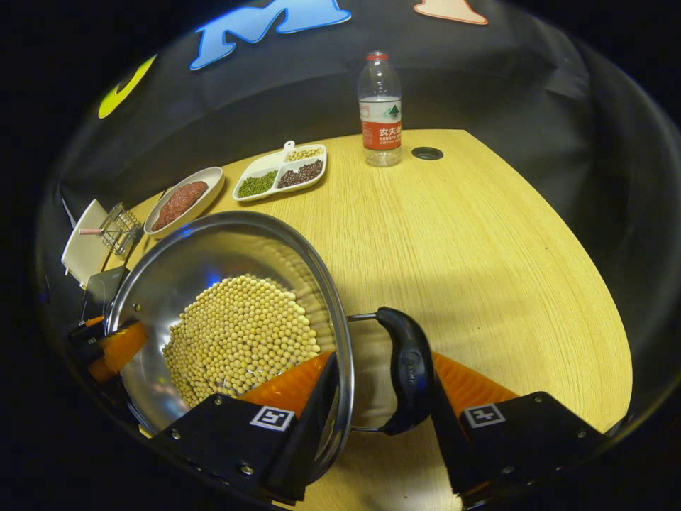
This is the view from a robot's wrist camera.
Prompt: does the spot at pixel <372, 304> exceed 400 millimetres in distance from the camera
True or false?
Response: False

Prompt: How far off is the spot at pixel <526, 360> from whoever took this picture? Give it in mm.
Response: It's 117 millimetres away.

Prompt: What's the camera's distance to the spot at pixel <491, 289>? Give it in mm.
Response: Depth: 167 millimetres.

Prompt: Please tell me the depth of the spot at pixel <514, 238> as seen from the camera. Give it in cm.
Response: Maybe 19.5 centimetres.

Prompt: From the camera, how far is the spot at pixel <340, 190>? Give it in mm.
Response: Maybe 305 millimetres.

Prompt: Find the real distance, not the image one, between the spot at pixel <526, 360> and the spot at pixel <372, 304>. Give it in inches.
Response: I'd say 5.8 inches.

